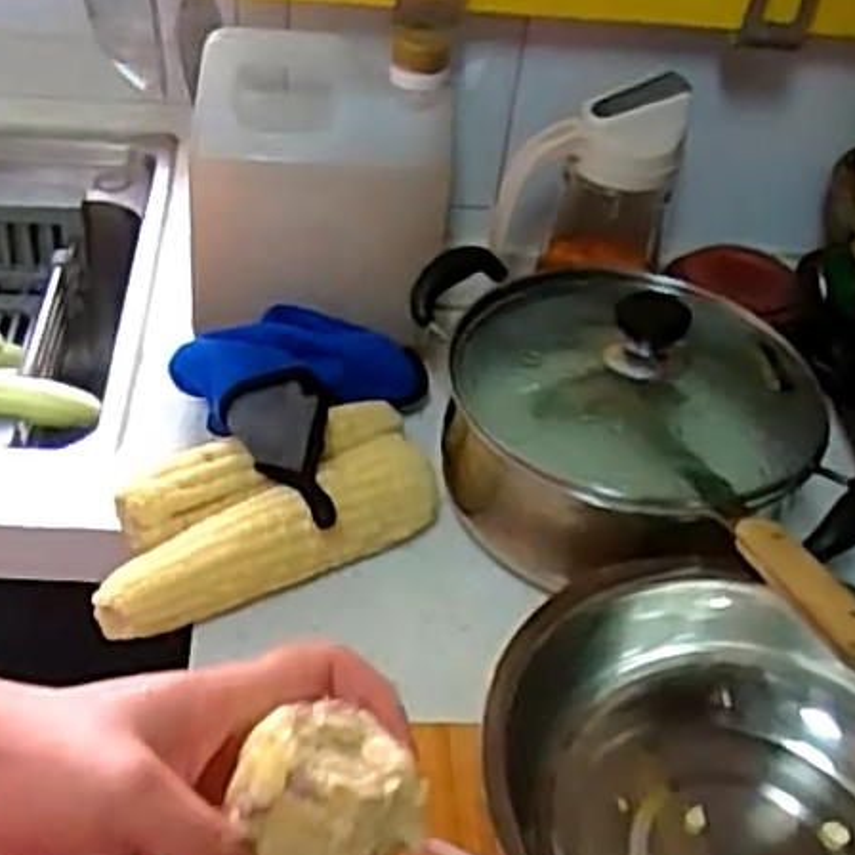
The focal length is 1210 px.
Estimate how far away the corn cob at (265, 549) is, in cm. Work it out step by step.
Opposite edges: (92, 612), (434, 470)
Actual size ≈ 20.5 cm
Apparent size = sqrt((434 - 92)^2 + (612 - 470)^2) = 370 px
Depth = focal length * actual size / apparent size = 1210 * 20.5 / 370 = 67.0 cm
